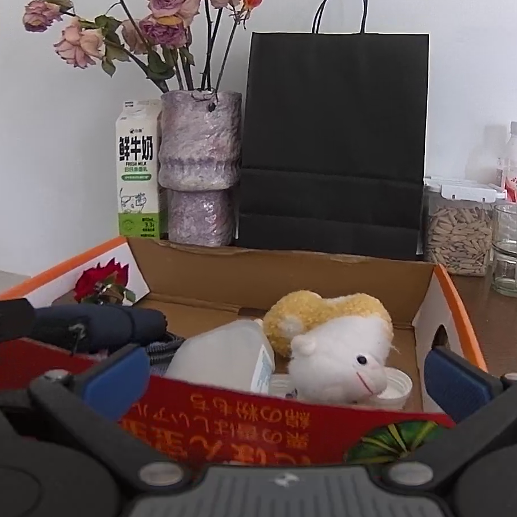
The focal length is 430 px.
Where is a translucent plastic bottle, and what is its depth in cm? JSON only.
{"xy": [230, 356], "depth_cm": 25.2}
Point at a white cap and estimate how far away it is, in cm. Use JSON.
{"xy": [393, 388], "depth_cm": 25.8}
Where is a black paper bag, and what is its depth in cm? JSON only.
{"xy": [336, 139], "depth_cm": 56.3}
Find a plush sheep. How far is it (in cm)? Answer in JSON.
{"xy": [339, 342], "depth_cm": 26.4}
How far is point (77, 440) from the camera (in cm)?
6.3
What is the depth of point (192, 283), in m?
0.442
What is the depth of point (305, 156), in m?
0.579
